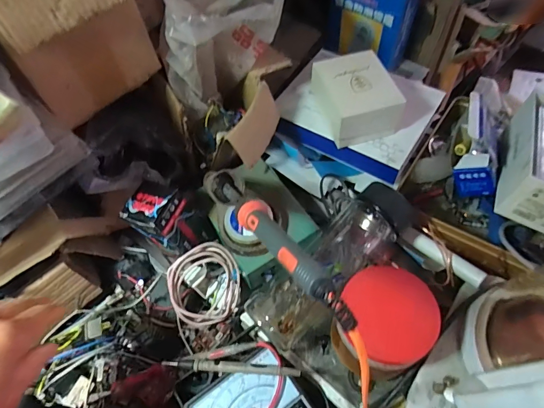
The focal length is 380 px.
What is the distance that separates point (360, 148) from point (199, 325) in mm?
306

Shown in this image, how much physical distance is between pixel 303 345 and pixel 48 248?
12.03 inches

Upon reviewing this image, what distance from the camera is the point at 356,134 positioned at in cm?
48.8

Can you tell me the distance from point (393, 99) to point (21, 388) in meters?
0.460

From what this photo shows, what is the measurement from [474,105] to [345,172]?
186 millimetres

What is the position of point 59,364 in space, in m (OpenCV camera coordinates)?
(-0.249, 0.189, 0.440)

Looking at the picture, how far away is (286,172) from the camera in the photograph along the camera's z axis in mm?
515

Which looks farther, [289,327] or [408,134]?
[408,134]

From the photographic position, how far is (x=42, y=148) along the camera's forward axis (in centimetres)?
29.5

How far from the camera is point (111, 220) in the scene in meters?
0.472

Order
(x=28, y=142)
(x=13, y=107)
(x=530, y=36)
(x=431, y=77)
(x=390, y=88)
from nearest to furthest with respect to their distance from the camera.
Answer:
(x=13, y=107)
(x=28, y=142)
(x=390, y=88)
(x=431, y=77)
(x=530, y=36)

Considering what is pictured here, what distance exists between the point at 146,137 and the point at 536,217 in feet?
1.558

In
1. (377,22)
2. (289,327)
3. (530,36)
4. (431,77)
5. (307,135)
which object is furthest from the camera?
(530,36)

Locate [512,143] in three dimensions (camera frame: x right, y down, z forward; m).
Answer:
(0.306, -0.077, 0.477)

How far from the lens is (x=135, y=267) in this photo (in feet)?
1.658

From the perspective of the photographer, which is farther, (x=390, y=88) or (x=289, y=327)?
(x=390, y=88)

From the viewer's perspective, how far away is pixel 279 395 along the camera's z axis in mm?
388

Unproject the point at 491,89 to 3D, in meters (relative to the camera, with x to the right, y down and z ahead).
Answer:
(0.316, -0.164, 0.540)

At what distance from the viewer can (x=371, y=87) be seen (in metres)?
0.474

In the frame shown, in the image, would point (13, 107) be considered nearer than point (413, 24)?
Yes

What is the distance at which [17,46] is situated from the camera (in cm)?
30.6

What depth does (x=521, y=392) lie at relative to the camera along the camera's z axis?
0.254m

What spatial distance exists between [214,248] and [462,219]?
33.2cm
